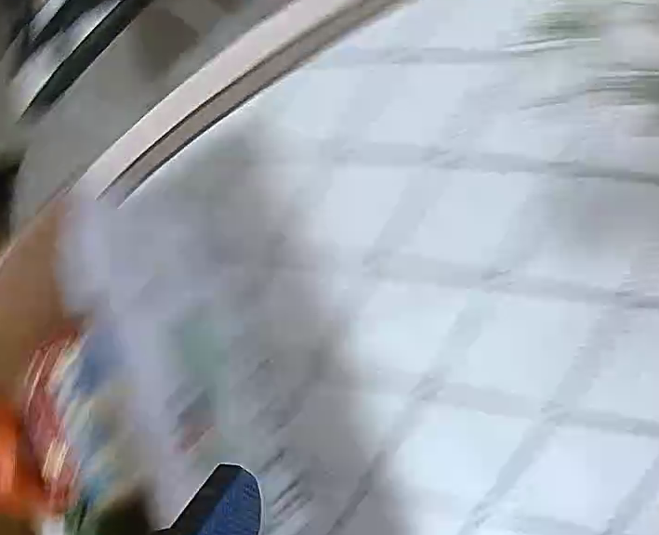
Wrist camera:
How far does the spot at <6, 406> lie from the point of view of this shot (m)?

0.382

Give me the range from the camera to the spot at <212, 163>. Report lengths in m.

0.352

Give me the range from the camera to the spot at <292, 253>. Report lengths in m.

0.315

